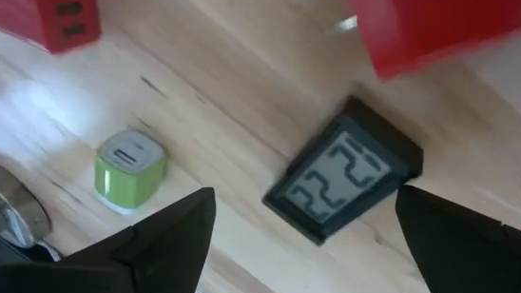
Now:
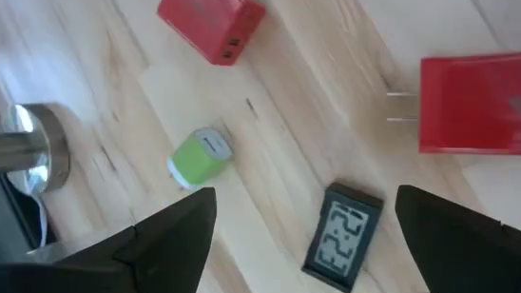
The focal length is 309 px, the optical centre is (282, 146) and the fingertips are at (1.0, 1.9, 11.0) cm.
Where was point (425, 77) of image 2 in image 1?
out of view
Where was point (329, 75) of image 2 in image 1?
out of view
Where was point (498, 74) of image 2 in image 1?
out of view
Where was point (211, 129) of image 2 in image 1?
[125, 132]
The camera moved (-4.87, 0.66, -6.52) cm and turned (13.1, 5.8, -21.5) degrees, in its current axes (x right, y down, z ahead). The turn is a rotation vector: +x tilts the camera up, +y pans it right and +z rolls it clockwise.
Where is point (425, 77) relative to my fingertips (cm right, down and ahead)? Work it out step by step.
Same point in image 1: out of view, so can't triangulate
Depth by eye: about 14.4 cm
Right of the camera = (x - centre x) * depth / focal length = (425 - 282) * 14.4 / 309 = 6.7 cm
Down from the camera = (y - centre y) * depth / focal length = (77 - 146) * 14.4 / 309 = -3.2 cm
Offset = (right, down, depth) - fingertips = (6.7, -3.2, 14.4) - (1.0, 1.9, 11.0) = (5.7, -5.1, 3.4) cm
Between the fingers? no
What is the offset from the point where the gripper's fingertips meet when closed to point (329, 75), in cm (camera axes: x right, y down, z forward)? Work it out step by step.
Same point in image 1: out of view, so can't triangulate
Depth by eye: about 18.9 cm
Right of the camera = (x - centre x) * depth / focal length = (329 - 282) * 18.9 / 309 = 2.9 cm
Down from the camera = (y - centre y) * depth / focal length = (75 - 146) * 18.9 / 309 = -4.3 cm
Offset = (right, down, depth) - fingertips = (2.9, -4.3, 18.9) - (1.0, 1.9, 11.0) = (1.9, -6.2, 7.9) cm
Between the fingers? no
